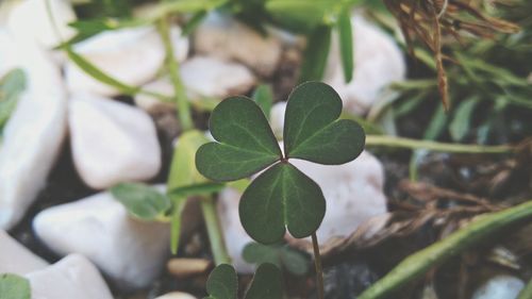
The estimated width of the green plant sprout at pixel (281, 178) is 24 millimetres.
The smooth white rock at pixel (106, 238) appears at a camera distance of 176 millimetres.
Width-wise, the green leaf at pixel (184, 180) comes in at 8 millimetres.
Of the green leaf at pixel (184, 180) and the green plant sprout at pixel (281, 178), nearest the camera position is the green plant sprout.
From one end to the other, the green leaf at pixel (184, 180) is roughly 22 millimetres.
